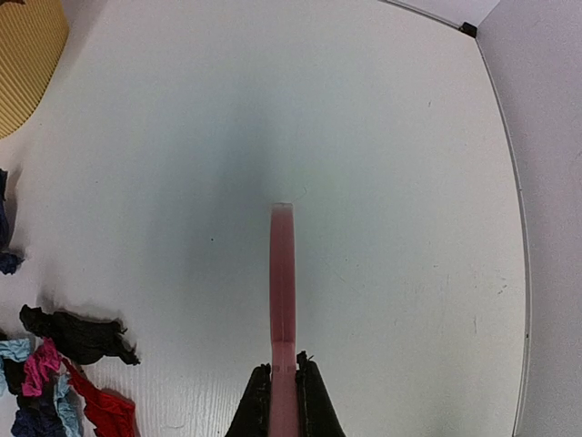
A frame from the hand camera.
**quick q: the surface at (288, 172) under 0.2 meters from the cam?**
No.

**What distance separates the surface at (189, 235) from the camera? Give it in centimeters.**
Depth: 25.3 centimeters.

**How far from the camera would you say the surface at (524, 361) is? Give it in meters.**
It's 0.284 meters away.

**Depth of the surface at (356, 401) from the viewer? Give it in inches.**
Close to 9.4 inches.

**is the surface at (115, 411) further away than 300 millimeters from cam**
No.

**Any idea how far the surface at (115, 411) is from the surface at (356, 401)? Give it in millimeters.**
About 206 millimeters, straight-line.

